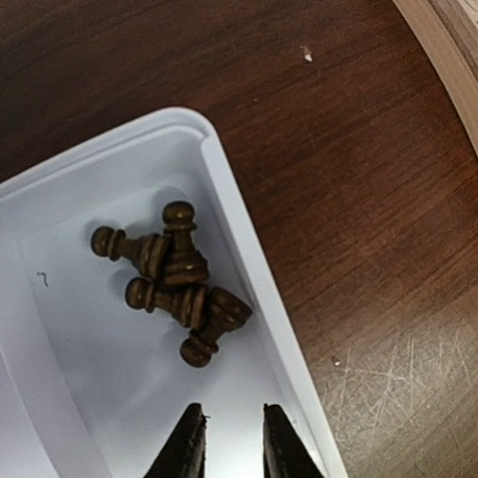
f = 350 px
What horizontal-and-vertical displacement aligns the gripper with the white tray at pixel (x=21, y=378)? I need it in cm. In the wrist camera view, aligning the jaws with the white tray at pixel (x=21, y=378) takes a move of 6.8 cm left and 0.8 cm up.
